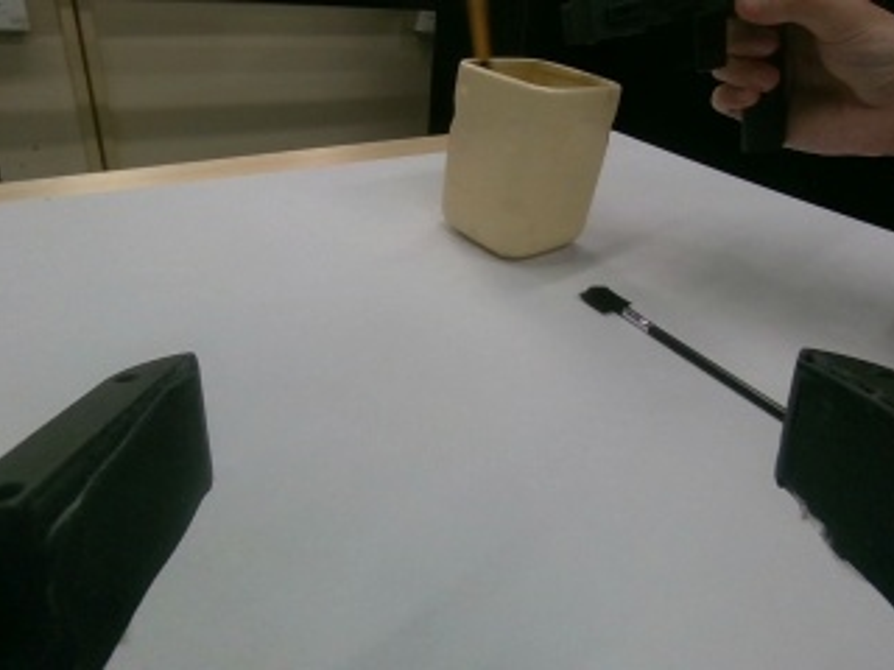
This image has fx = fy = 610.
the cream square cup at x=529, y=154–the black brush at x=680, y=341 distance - 0.138 m
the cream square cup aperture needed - 0.099 m
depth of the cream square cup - 0.354 m
